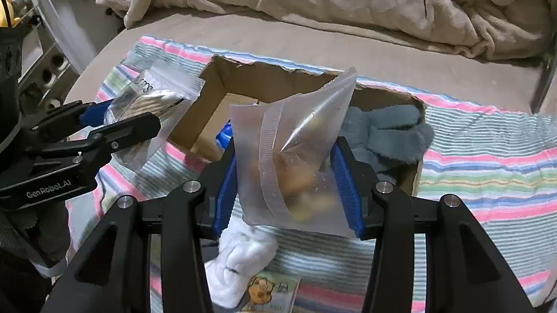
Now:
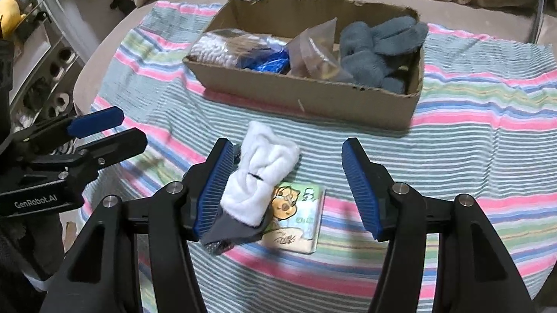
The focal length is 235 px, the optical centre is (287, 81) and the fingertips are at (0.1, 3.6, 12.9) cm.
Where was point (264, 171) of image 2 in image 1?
[240, 266]
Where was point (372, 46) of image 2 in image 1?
[366, 139]
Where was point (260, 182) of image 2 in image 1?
[237, 275]
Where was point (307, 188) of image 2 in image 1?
[282, 282]
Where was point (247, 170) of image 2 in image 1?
[225, 265]
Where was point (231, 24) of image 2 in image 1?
[215, 83]
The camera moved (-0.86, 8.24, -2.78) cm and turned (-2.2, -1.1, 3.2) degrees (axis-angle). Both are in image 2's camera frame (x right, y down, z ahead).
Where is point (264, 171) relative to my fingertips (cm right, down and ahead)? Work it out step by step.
In image 1: (240, 266)
Lens distortion: too large to triangulate
Depth ≈ 19.1 cm
Right of the camera ≈ -2.0 cm
Down from the camera ≈ 7.7 cm
Offset = (right, down, depth) - fingertips = (-2.0, 7.7, 19.1) - (0.1, 3.6, 12.9) = (-2.1, 4.1, 6.2) cm
Between the fingers? no
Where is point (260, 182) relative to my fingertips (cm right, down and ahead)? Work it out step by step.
In image 1: (237, 275)
Lens distortion: too large to triangulate
Depth ≈ 18.6 cm
Right of the camera ≈ -2.3 cm
Down from the camera ≈ 8.6 cm
Offset = (right, down, depth) - fingertips = (-2.3, 8.6, 18.6) - (0.1, 3.6, 12.9) = (-2.4, 5.0, 5.7) cm
Between the fingers? no
